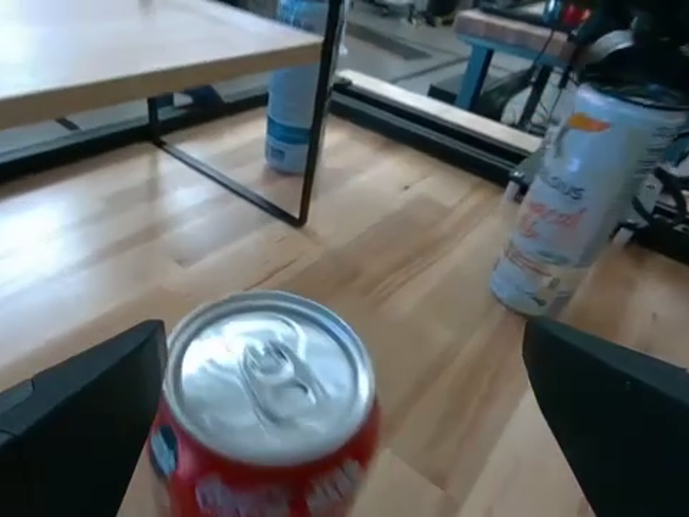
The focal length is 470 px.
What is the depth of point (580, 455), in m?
0.087
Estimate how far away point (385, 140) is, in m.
0.560
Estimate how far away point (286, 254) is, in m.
0.360
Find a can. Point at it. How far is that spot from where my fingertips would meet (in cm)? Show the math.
Where the fingertips would meet: pixel (344, 343), depth ≈ 11.0 cm
Can: pixel (612, 138), depth ≈ 25.1 cm
Forward = object depth − fingertip depth = 25.1 − 11.0 = 14.1 cm
Right of the fingertips ≈ 15.9 cm
Down from the fingertips ≈ -8.6 cm
Total distance = √(forward² + right² + down²) = √(14.1² + 15.9² + (-8.6)²) = 22.9 cm
